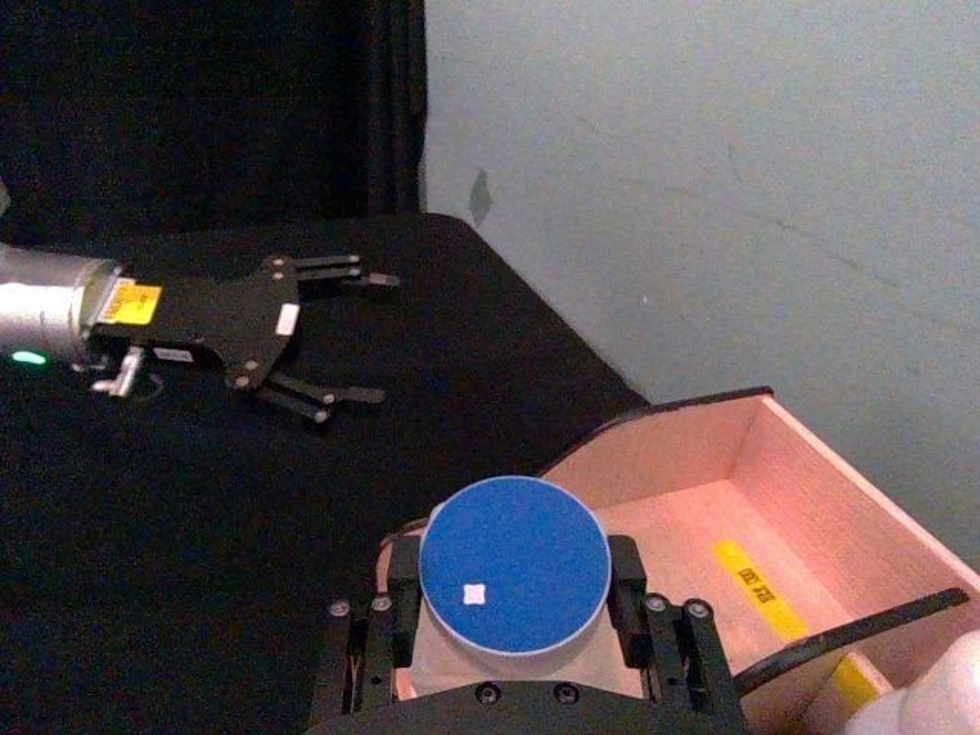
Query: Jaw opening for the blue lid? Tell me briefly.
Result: roughly 46 millimetres
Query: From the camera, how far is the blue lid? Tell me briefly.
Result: I'd estimate 146 millimetres.
